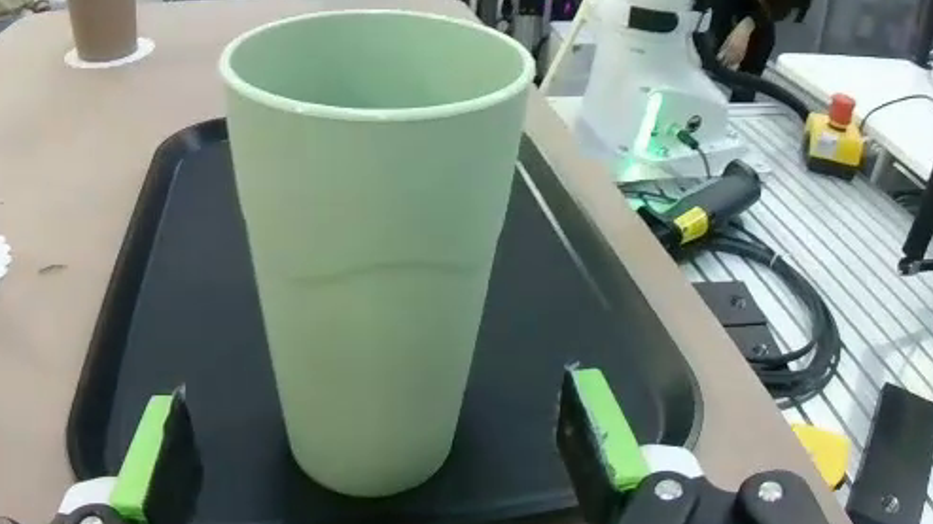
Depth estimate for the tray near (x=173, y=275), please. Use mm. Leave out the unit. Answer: 351
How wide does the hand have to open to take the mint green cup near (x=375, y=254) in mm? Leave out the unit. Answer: 70
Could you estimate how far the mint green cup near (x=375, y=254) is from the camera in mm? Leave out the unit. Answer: 170
